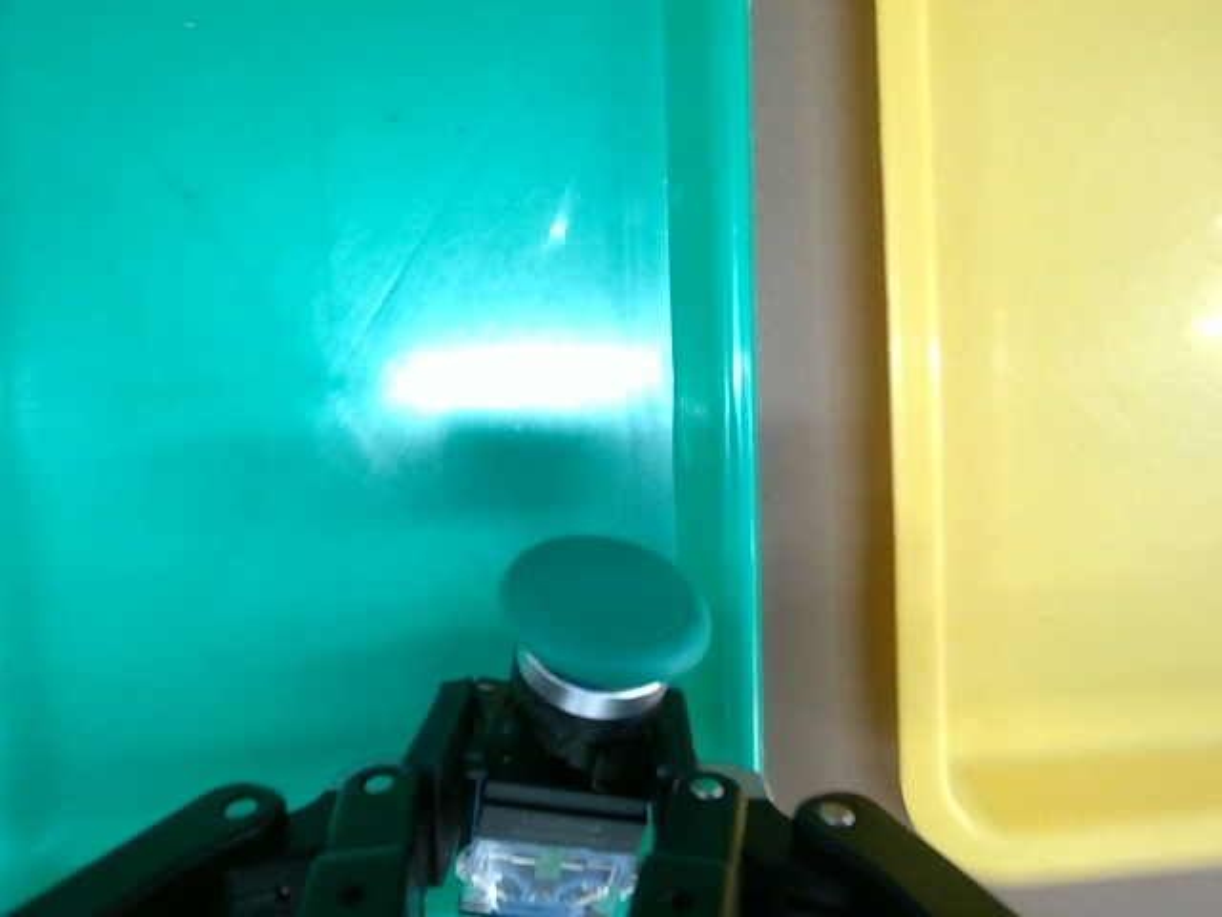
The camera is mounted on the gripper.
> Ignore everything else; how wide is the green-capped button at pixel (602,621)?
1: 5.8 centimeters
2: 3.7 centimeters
2
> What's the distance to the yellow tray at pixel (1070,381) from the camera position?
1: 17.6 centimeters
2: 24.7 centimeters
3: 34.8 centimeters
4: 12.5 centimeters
2
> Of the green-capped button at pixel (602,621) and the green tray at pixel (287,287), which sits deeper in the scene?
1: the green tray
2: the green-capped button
1
